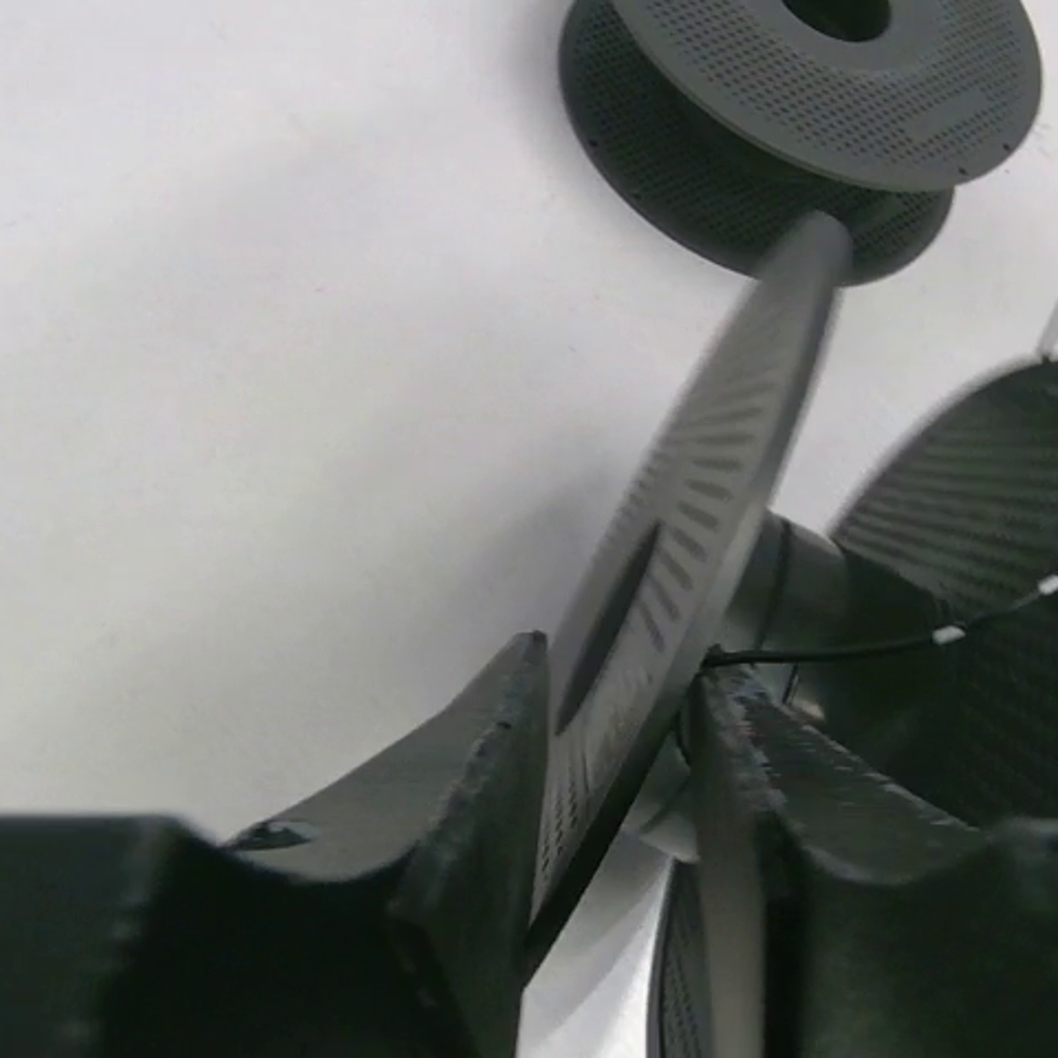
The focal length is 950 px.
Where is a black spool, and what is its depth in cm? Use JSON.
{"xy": [768, 111], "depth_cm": 34.4}
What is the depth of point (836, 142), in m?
0.349
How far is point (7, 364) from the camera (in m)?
0.299
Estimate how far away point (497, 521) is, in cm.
32.7
